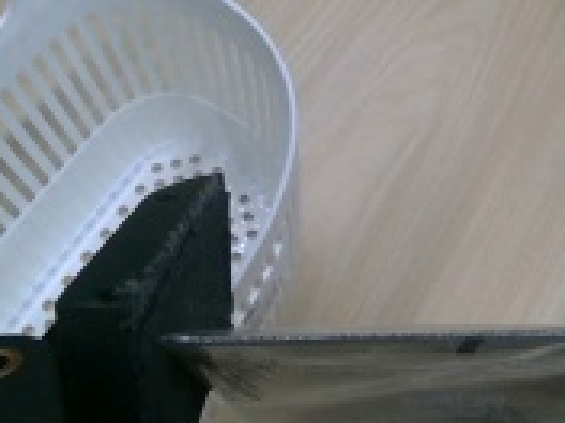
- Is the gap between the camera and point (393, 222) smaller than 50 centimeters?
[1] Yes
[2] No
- 1
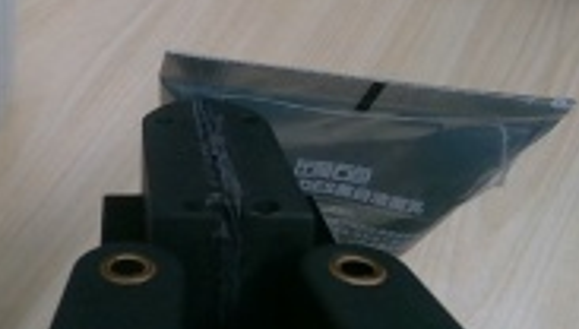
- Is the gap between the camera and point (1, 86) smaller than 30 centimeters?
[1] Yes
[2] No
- 1
